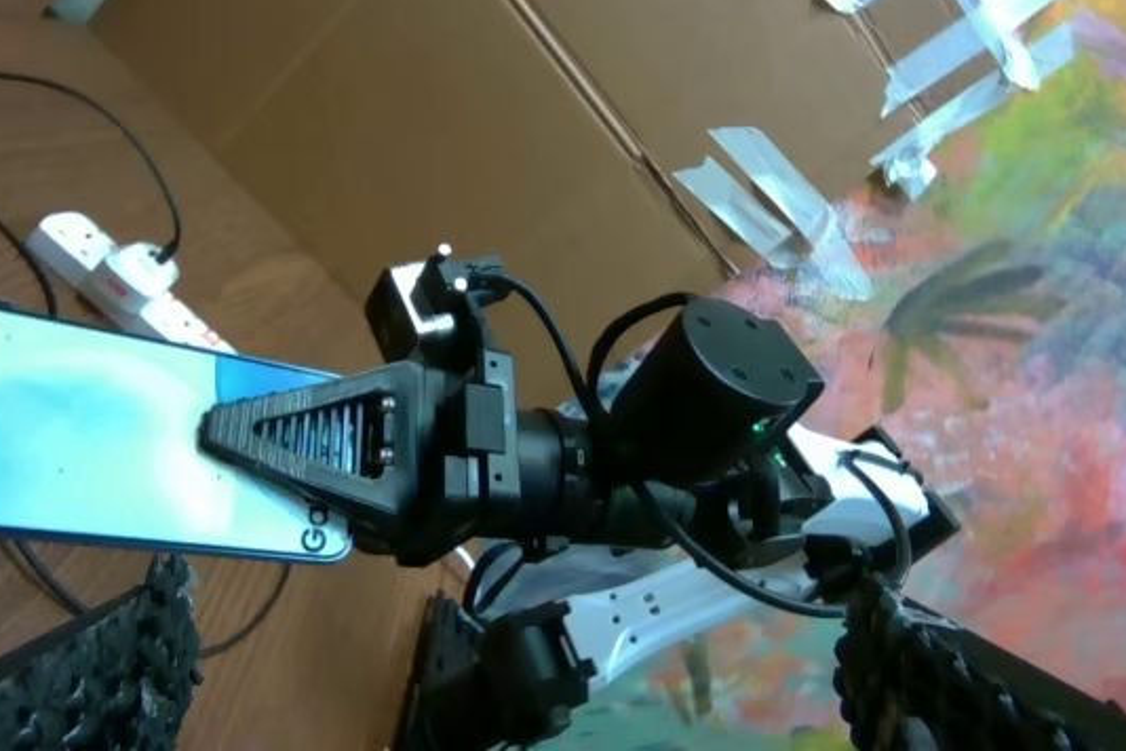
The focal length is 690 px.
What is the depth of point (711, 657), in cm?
121.8
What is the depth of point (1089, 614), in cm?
121.5
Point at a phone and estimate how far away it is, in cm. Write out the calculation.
Position in the image: (26, 414)
Edges: (92, 540), (110, 331)
Size in pixels = √((110 − 92)² + (540 − 331)²) = 210 px
Real size ≈ 7.2 cm
Depth = focal length × real size ÷ size in pixels = 690 × 7.2 ÷ 210 = 23.7 cm
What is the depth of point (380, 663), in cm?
58.9
